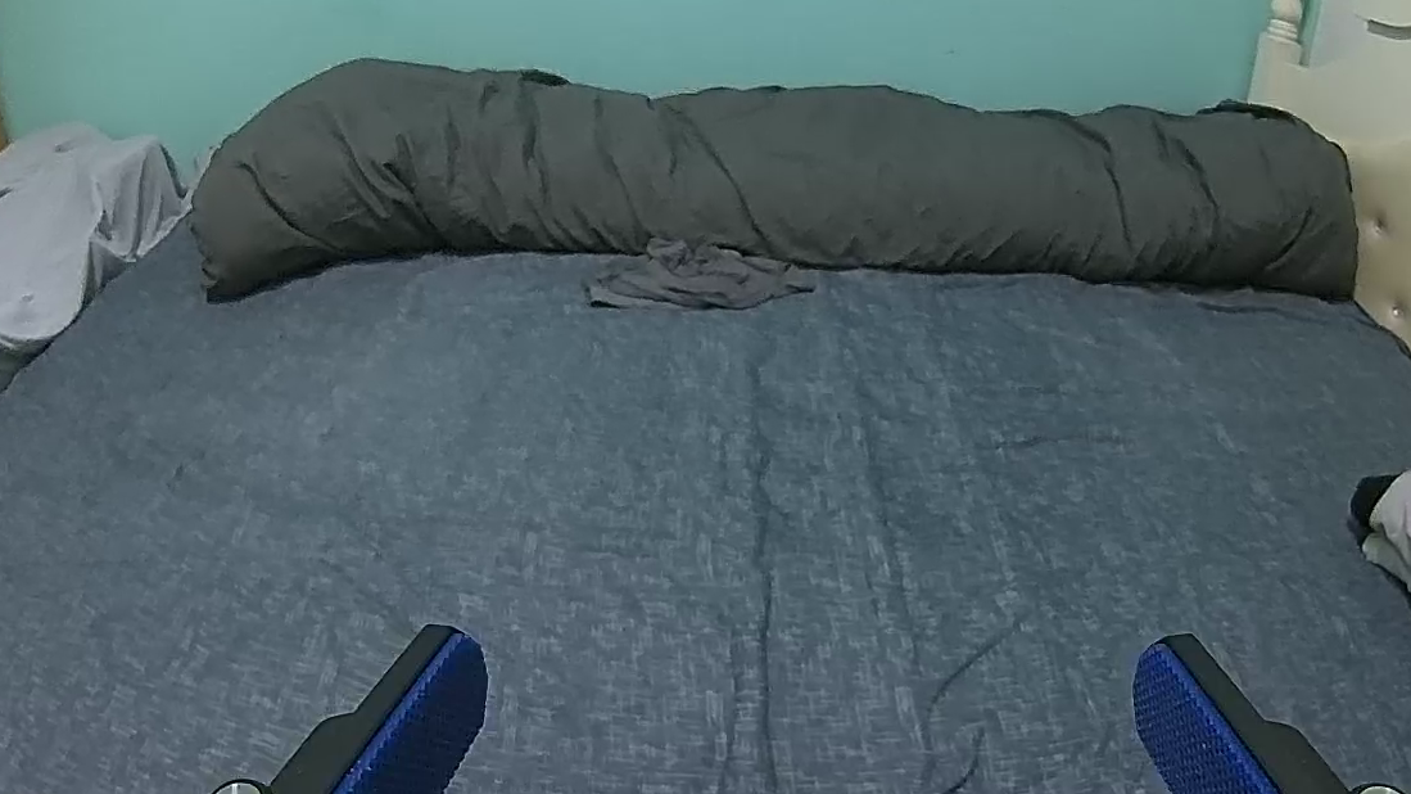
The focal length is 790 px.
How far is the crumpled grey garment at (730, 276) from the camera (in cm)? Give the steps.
Physical size ≈ 26.2 cm
Opposite edges: (600, 274), (808, 278)
Size in the image = √((808 - 600)² + (278 - 274)²) = 208 px
Depth = focal length × physical size / size in the image = 790 × 26.2 / 208 = 99.5 cm
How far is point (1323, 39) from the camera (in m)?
1.134
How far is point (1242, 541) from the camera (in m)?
0.655
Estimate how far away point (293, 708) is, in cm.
42.7
